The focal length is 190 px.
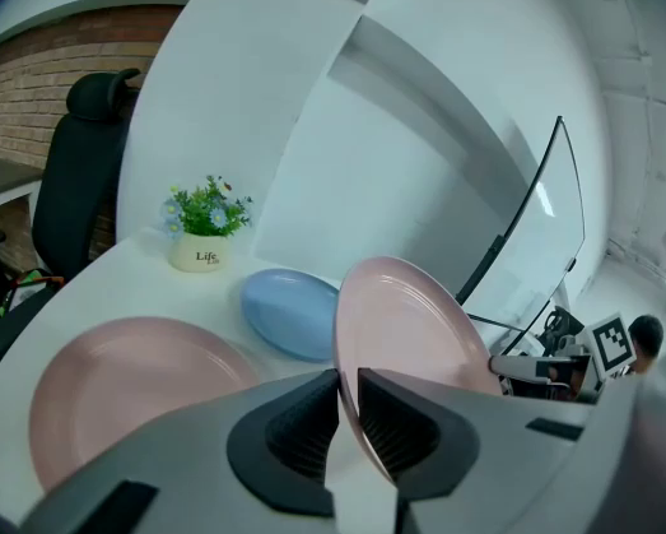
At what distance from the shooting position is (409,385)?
0.259 ft

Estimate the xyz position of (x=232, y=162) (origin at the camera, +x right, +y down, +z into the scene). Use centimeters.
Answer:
(-23.1, -23.9, 38.9)

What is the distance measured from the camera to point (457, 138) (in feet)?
2.047

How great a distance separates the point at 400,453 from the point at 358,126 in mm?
738

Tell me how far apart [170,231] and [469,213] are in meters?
1.092

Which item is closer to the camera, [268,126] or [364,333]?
[364,333]

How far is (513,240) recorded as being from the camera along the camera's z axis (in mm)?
544

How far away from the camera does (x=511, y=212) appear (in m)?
0.862

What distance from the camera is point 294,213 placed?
64.7 cm

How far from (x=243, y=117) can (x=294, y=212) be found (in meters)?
0.335

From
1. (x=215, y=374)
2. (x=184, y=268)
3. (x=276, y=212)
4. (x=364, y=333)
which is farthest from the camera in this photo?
(x=276, y=212)

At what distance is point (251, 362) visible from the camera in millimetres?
244

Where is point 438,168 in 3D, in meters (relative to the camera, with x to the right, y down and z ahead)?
(0.422, -0.403, 0.675)

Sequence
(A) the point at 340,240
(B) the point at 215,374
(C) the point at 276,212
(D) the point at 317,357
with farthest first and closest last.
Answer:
(A) the point at 340,240
(C) the point at 276,212
(D) the point at 317,357
(B) the point at 215,374

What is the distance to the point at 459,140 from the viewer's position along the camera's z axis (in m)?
0.631

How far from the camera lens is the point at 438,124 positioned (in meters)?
0.588

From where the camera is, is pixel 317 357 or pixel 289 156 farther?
pixel 289 156

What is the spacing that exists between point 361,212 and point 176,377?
685 millimetres

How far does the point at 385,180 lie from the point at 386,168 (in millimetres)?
41

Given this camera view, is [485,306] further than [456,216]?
No

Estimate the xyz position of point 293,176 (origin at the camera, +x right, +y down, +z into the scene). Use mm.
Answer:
(-128, -292, 590)

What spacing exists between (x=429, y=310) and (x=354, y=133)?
1.993 ft

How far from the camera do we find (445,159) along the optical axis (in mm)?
662
